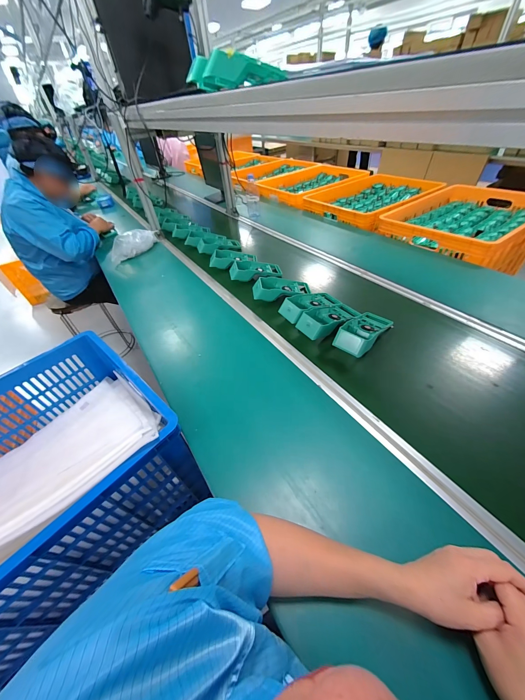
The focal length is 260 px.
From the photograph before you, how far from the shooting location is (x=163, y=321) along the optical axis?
823 millimetres

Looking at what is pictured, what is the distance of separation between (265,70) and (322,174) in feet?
6.25

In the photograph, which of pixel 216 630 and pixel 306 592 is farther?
pixel 306 592

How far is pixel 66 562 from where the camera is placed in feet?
1.59

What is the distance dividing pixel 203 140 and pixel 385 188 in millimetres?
1303

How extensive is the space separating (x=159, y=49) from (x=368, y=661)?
71.97 inches

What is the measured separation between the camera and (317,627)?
34.4 centimetres

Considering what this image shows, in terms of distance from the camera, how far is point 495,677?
273 millimetres

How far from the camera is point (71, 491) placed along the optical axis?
1.518 feet

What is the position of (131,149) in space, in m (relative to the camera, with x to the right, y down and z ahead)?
(-0.574, -0.879, 1.146)

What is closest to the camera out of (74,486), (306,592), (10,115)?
(306,592)

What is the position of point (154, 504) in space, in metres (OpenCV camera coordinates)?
(-0.251, 0.359, 0.607)

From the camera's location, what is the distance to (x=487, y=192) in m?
1.45

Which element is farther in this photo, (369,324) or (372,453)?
(369,324)

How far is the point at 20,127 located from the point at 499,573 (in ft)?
10.18

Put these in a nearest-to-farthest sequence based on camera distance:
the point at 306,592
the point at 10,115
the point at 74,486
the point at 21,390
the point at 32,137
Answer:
the point at 306,592, the point at 74,486, the point at 21,390, the point at 32,137, the point at 10,115

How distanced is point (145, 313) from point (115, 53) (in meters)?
1.11

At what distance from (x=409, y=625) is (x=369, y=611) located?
48 millimetres

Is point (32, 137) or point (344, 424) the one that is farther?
point (32, 137)

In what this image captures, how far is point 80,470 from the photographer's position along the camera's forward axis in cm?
48.5

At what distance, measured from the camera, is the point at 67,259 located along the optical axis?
1366 mm

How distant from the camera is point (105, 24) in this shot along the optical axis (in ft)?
3.26

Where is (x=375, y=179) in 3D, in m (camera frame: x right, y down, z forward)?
(0.811, -1.227, 1.881)
